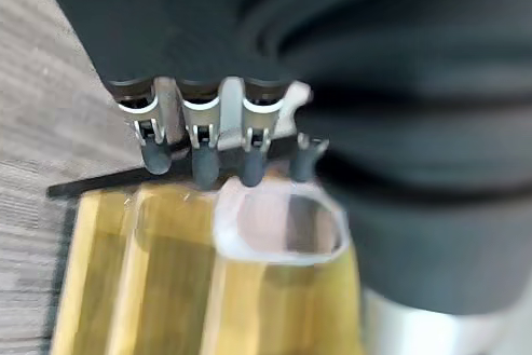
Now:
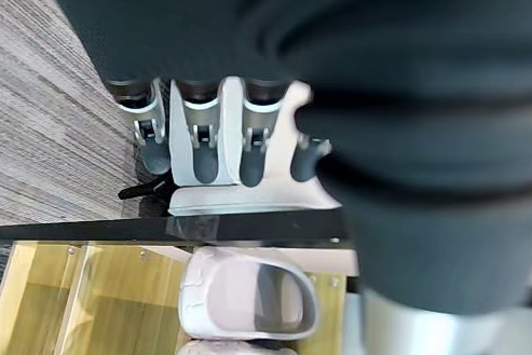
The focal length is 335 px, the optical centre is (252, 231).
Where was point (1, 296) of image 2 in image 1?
[74, 244]
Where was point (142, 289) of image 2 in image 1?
[189, 230]
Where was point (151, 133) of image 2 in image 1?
on the gripper
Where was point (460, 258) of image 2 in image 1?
on the gripper
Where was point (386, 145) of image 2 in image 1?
on the gripper
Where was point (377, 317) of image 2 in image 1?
on the gripper
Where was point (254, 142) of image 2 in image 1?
on the gripper
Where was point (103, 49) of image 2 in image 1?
on the gripper
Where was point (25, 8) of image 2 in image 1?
out of view
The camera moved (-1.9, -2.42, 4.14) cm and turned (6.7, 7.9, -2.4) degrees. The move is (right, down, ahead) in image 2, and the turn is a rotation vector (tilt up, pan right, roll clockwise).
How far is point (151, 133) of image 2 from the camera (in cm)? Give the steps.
Same point in image 1: it moves with the camera, so can't triangulate
Depth ≈ 15.0 cm
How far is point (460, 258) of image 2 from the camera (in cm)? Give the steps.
Same point in image 1: it moves with the camera, so can't triangulate
Depth ≈ 6.4 cm
